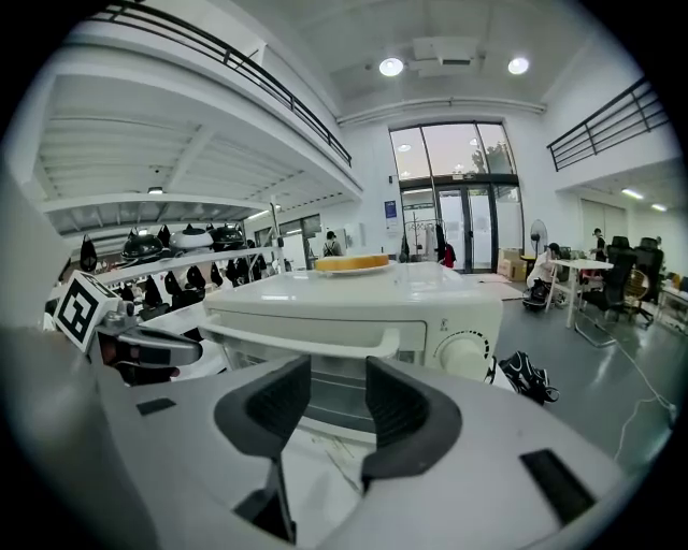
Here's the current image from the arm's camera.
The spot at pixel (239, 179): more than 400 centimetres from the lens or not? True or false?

false

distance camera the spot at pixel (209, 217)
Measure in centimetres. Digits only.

129.5

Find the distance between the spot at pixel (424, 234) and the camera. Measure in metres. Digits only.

3.883

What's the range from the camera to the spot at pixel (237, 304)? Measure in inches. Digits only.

8.1

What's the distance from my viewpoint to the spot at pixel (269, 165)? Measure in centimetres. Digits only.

225.8

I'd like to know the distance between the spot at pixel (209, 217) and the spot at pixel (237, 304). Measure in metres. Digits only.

1.712

